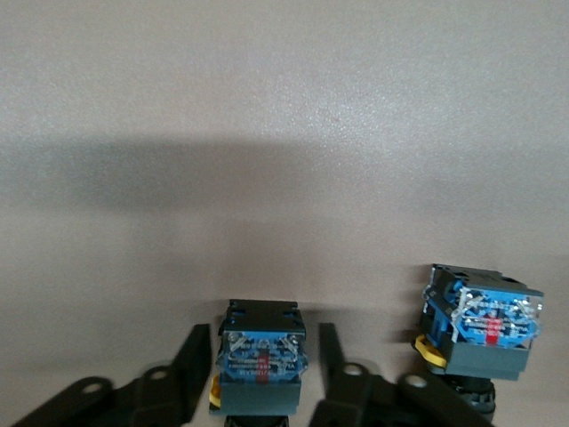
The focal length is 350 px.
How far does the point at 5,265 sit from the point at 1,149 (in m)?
0.052

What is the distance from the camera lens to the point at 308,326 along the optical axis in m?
0.162

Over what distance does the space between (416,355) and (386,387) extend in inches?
2.43

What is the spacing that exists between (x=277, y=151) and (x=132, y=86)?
0.064 m

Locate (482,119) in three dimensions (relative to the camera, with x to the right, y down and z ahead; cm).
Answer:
(8.2, -4.0, 14.4)

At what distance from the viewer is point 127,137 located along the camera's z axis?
14.3cm

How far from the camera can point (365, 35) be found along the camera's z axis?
0.136 m

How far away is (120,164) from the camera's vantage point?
0.145 metres

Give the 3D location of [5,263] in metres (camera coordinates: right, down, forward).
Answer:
(-0.126, 0.022, 0.152)

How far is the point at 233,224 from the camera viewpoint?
0.151 metres

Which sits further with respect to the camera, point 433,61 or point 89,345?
point 89,345

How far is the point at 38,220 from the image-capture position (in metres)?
0.149

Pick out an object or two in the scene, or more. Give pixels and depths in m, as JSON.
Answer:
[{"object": "blue-based button", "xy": [263, 359], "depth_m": 0.136}]

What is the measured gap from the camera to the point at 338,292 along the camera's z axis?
0.519ft

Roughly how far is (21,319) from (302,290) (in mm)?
131

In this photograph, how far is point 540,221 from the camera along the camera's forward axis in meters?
0.153
